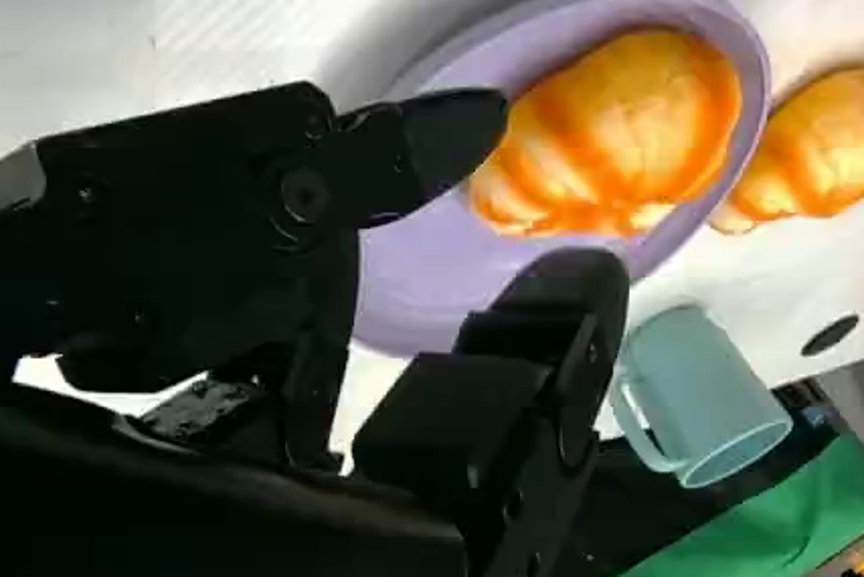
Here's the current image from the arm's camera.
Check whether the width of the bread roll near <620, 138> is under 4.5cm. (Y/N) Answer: N
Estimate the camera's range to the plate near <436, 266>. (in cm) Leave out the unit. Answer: 34.5
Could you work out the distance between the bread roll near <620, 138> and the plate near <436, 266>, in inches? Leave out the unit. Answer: 4.2
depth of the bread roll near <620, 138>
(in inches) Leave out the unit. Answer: 10.6
